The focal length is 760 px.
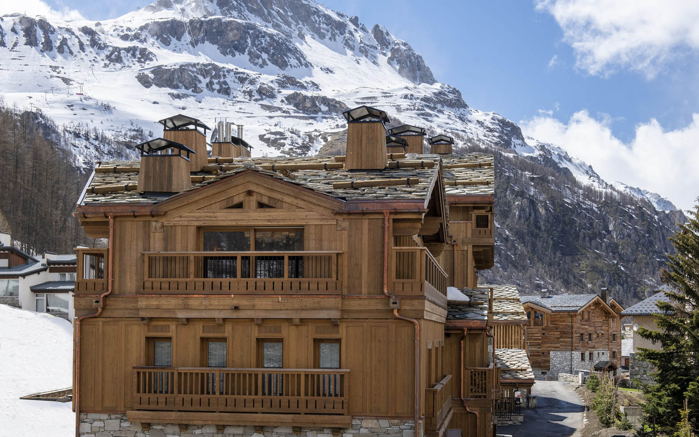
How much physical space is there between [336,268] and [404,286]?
160 centimetres

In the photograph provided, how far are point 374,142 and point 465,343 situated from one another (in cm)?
757

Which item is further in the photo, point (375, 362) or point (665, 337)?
point (665, 337)

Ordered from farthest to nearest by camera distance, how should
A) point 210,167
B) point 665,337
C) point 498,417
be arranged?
point 498,417 > point 665,337 > point 210,167

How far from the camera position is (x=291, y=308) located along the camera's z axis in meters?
17.4

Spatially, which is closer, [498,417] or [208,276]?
[208,276]

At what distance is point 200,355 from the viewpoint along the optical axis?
17984mm

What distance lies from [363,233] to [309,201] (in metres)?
1.48

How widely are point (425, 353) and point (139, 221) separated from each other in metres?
7.61

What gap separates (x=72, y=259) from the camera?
64.1 meters

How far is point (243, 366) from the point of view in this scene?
1781cm

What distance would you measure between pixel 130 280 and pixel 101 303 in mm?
865

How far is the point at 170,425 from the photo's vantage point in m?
17.8

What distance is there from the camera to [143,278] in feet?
59.5

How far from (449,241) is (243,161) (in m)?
8.16

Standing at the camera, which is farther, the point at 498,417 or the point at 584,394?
the point at 584,394

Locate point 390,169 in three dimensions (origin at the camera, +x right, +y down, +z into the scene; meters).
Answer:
(1.09, -1.32, 20.31)

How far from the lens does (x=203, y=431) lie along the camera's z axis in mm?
17641

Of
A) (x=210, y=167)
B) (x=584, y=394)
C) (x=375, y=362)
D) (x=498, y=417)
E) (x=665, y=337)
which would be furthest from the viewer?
(x=584, y=394)

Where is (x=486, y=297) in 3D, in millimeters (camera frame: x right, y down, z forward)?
(4822, 2780, 26703)

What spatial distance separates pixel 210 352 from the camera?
18250 millimetres

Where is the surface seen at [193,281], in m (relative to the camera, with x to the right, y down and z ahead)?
(-3.66, 1.47, 17.73)

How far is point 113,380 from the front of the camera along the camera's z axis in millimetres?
18219
